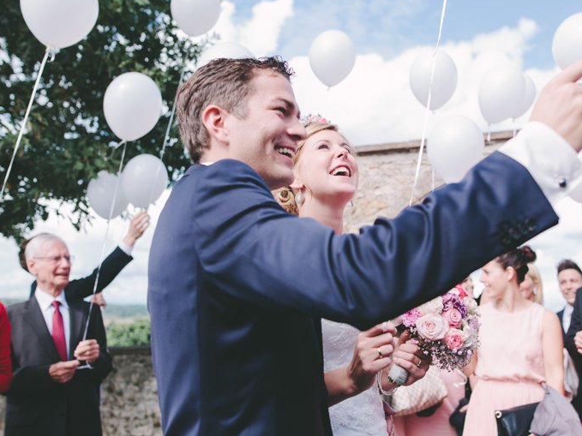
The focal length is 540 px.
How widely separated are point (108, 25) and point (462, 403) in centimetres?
529

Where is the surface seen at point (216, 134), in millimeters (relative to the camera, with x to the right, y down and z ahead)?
(-179, -202, 1339)

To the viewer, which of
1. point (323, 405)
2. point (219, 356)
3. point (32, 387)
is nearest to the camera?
point (219, 356)

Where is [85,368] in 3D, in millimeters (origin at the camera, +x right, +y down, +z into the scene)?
(-1489, 1103, 4058)

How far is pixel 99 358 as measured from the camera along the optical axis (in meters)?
4.09

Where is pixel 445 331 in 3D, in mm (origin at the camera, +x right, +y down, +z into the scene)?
(607, 448, 2063)

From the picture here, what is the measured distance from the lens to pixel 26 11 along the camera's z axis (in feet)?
13.6

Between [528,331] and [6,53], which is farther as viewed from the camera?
[6,53]

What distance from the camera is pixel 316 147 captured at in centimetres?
226

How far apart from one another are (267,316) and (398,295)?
1.09 feet

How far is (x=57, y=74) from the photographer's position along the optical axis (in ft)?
20.3

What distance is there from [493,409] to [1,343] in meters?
3.34

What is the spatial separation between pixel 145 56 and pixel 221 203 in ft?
19.6

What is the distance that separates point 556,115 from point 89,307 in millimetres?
3978

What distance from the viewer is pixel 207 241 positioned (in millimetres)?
1036

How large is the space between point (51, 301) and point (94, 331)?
0.42 meters

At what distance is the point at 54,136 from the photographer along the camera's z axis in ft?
19.3

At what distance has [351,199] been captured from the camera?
7.33 ft

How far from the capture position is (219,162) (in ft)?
3.66

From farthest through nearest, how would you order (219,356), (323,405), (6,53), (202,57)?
(6,53)
(202,57)
(323,405)
(219,356)

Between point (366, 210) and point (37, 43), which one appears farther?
point (366, 210)

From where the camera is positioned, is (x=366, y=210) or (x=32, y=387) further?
(x=366, y=210)

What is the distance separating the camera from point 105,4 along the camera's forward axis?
5679 millimetres
